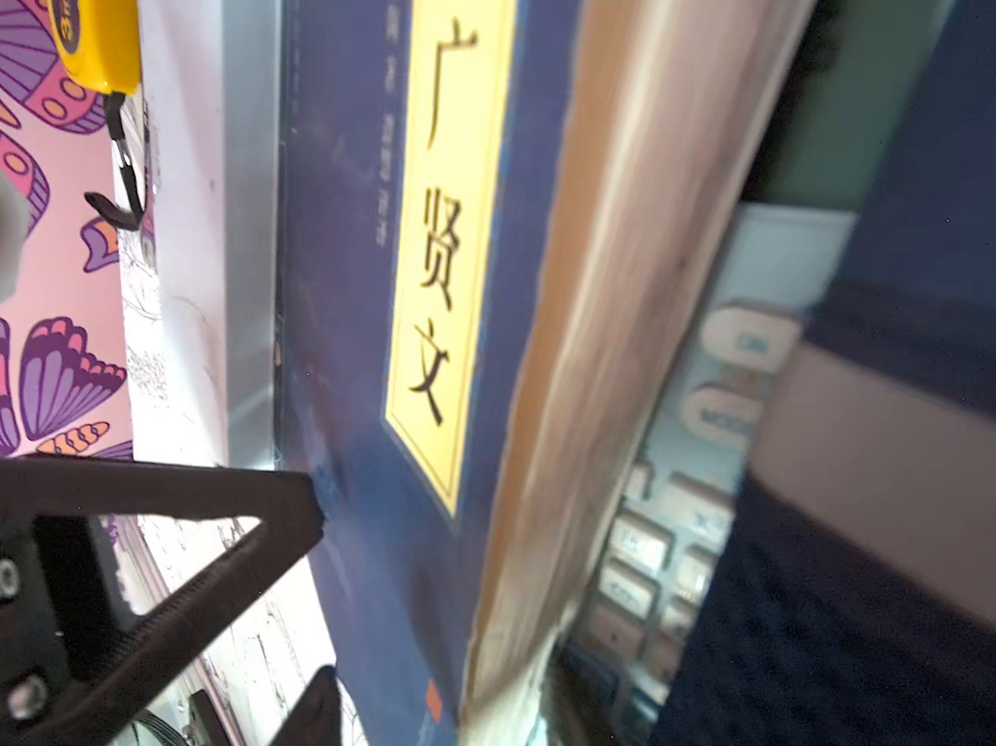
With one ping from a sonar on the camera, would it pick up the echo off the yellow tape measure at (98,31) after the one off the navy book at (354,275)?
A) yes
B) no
A)

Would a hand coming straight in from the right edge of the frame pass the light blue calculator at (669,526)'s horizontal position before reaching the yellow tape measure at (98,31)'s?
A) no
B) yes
B)

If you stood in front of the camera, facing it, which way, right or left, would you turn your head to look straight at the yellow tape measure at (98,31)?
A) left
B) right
B)

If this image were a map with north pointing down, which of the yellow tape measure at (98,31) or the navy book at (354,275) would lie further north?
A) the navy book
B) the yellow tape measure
A)

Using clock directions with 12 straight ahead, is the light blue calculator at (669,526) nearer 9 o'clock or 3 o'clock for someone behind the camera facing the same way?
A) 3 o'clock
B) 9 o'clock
A)

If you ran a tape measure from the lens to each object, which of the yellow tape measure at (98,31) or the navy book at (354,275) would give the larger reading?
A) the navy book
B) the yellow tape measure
B)

